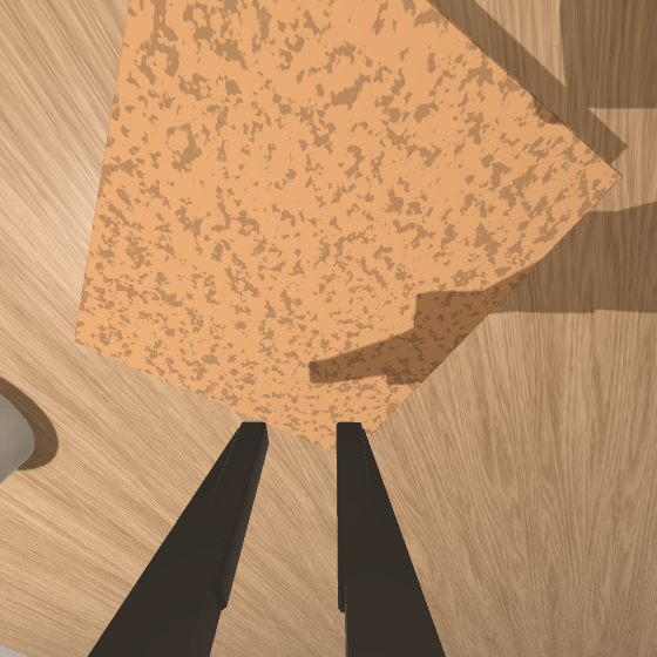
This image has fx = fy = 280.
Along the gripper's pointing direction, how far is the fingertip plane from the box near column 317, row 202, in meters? approx. 0.023 m
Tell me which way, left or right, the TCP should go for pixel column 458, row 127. right
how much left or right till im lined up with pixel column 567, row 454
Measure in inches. right: 6.8 in
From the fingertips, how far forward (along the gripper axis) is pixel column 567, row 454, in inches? approx. 3.0 in
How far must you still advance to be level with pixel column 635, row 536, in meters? approx. 0.079 m
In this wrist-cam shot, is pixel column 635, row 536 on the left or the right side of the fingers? right
